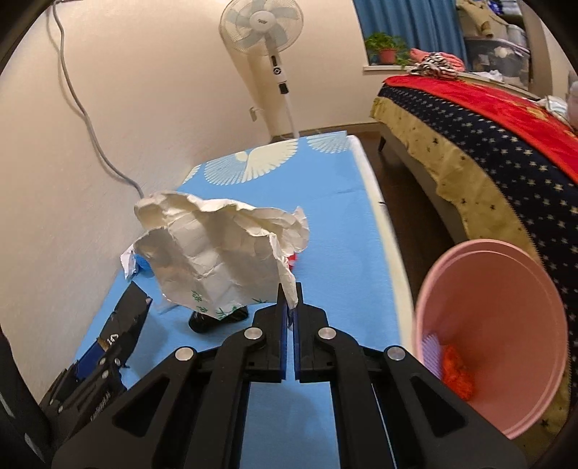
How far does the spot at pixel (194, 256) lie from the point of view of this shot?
13 cm

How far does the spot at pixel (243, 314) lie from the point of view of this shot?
22 cm

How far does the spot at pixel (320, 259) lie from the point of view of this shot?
25 cm

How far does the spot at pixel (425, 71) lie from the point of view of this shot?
57 cm

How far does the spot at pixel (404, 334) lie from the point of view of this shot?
16 cm

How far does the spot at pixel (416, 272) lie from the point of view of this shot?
60 cm

